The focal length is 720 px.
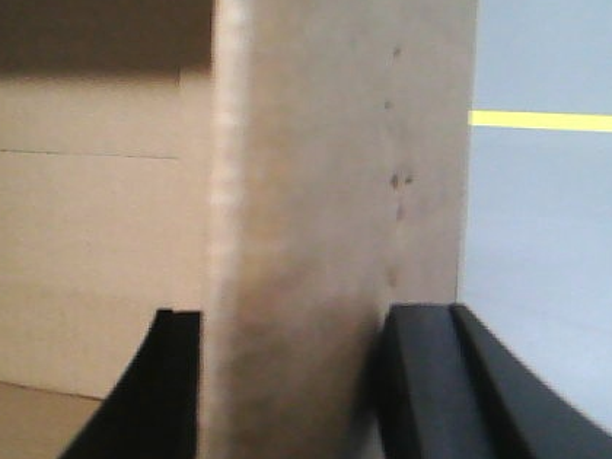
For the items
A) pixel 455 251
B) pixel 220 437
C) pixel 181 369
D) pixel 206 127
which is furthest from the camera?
pixel 206 127

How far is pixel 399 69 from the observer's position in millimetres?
120

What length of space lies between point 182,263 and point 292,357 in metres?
0.28

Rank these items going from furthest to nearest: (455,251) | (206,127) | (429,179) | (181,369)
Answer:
(206,127) > (455,251) > (429,179) > (181,369)

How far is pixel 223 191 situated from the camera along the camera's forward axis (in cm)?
7.1

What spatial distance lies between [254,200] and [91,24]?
1.040 ft

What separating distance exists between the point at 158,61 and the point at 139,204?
0.234ft

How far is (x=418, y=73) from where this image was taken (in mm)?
136

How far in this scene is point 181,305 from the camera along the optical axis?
1.177ft

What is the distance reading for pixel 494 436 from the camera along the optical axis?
0.08 metres

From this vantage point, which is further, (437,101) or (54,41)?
(54,41)

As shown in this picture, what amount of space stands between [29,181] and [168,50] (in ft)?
0.34

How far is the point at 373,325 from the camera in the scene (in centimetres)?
10.6

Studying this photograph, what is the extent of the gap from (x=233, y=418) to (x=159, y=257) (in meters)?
0.29

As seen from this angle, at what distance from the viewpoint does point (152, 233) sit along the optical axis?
14.11 inches

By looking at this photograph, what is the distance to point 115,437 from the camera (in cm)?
8.4

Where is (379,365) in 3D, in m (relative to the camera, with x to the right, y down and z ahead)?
(0.010, 0.019, 0.103)

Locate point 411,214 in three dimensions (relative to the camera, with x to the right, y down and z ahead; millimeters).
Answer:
(20, -3, 136)

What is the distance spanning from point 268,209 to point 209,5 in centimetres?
28.3

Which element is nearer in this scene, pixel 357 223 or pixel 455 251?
pixel 357 223

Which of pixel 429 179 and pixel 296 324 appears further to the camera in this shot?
pixel 429 179

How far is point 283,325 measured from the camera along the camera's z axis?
0.08 m

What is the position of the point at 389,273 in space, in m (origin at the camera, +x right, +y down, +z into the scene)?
(0.014, 0.007, 0.122)
